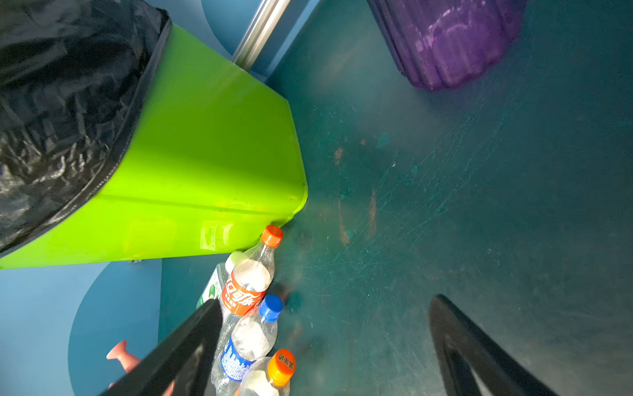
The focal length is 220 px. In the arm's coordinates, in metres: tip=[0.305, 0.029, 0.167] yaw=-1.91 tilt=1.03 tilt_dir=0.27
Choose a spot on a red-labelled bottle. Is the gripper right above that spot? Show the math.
Red-labelled bottle: at (244, 291)
Where the gripper would land: (435, 281)
Gap right in the image ≈ -0.250 m
Gap up in the image ≈ -0.022 m
Image right, in the arm's axes = (cos(yaw), sin(yaw)) = (cos(-1.91), sin(-1.91)) = (-0.333, -0.943)
Image up, in the arm's axes = (-sin(yaw), cos(yaw)) = (0.943, -0.333)
Move = gap right × image right + gap up × image up = -0.250 × (-0.333, -0.943) + (-0.022) × (0.943, -0.333) = (0.063, 0.243) m
Target = tip + move = (0.305, 0.029) + (0.063, 0.243) = (0.368, 0.272) m
Distance to move = √(0.063² + 0.243²) = 0.251 m
Lined up (within 0.02 m)? 0.251 ≥ 0.02, so no
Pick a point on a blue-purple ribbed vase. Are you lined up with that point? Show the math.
Blue-purple ribbed vase: at (452, 44)
Where the gripper would land: (435, 281)
Gap right in the image ≈ 0.058 m
Gap up in the image ≈ 0.166 m
Image right, in the arm's axes = (cos(yaw), sin(yaw)) = (cos(-1.91), sin(-1.91)) = (-0.333, -0.943)
Image up, in the arm's axes = (-sin(yaw), cos(yaw)) = (0.943, -0.333)
Move = gap right × image right + gap up × image up = 0.058 × (-0.333, -0.943) + 0.166 × (0.943, -0.333) = (0.137, -0.110) m
Target = tip + move = (0.305, 0.029) + (0.137, -0.110) = (0.442, -0.081) m
Distance to move = √(0.137² + (-0.110)²) = 0.176 m
Lined up (within 0.02 m)? 0.176 ≥ 0.02, so no
